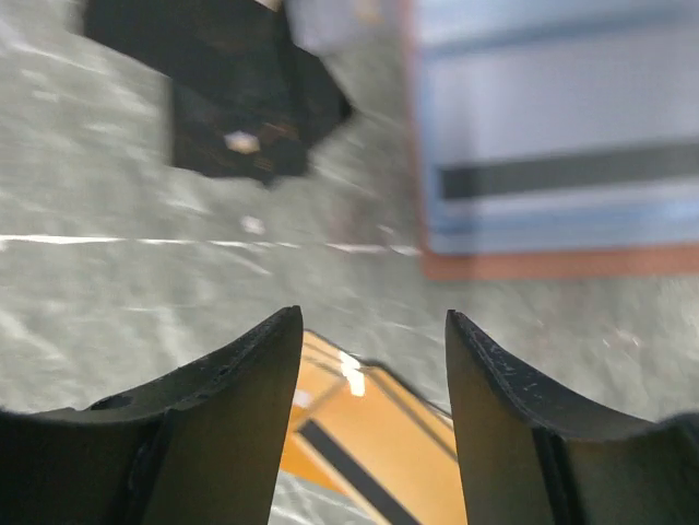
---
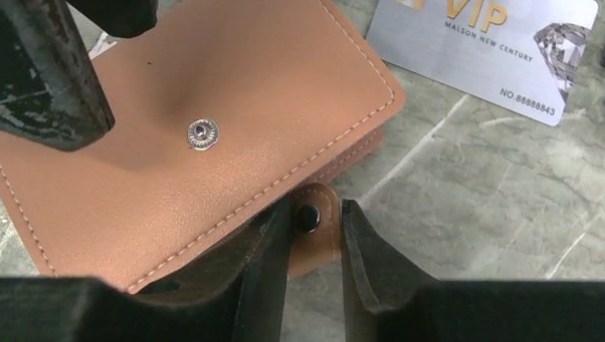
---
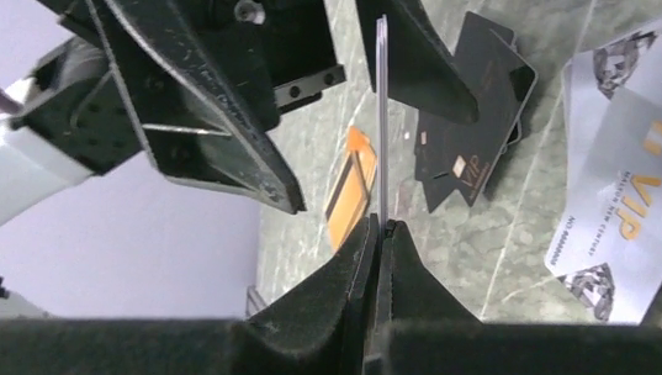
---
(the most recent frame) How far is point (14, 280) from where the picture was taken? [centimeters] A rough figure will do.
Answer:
82
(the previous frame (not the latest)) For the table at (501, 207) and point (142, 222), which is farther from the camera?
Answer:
table at (501, 207)
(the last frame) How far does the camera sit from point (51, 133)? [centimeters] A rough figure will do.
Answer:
32
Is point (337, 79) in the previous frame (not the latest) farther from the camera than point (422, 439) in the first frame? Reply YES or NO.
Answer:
NO
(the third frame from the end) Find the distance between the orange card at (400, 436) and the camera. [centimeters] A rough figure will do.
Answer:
21
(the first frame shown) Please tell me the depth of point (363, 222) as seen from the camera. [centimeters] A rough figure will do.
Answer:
20
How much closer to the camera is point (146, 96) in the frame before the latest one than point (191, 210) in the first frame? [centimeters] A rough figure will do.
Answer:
10
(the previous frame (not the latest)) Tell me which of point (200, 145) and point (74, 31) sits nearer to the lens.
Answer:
point (74, 31)
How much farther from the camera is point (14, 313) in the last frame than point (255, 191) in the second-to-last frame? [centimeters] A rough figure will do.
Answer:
37
